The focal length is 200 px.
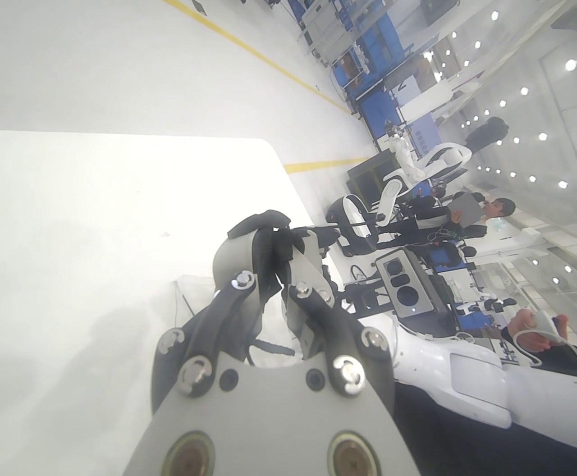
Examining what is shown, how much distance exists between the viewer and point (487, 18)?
461.0 cm

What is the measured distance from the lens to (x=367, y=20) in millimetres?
4363

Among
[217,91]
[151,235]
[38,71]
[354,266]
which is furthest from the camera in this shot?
[354,266]

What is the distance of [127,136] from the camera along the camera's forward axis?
0.344 meters

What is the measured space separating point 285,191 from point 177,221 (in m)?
0.375

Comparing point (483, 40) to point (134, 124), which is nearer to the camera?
point (134, 124)

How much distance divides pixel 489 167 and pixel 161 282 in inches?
337.23

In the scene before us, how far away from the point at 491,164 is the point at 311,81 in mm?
5860

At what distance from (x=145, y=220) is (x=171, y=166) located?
0.128 meters

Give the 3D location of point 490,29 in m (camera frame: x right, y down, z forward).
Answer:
(5.017, -4.867, 4.732)

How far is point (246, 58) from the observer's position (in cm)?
221.0

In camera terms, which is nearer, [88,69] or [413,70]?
[88,69]

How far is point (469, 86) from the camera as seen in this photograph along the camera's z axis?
5376mm

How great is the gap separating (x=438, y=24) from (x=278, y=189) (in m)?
7.121

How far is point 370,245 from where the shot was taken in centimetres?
214.3

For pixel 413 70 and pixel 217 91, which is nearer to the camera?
pixel 217 91

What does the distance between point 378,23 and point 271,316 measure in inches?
274.37

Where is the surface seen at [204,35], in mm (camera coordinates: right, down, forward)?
(-648, -1778, 1781)

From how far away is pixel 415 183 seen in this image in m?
1.758

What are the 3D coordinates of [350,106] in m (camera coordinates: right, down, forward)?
(2.052, -3.686, 5.687)

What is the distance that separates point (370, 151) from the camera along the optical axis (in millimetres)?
5621

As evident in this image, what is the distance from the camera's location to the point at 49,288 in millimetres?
226

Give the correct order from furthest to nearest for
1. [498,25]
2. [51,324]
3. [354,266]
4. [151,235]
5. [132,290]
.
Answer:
[498,25]
[354,266]
[151,235]
[132,290]
[51,324]
